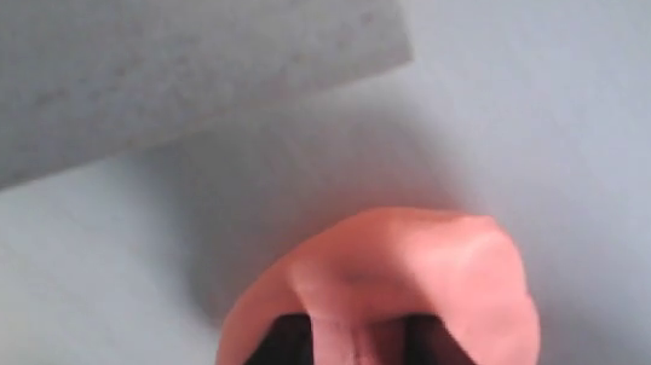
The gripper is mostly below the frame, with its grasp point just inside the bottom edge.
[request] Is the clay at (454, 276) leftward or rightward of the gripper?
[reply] right
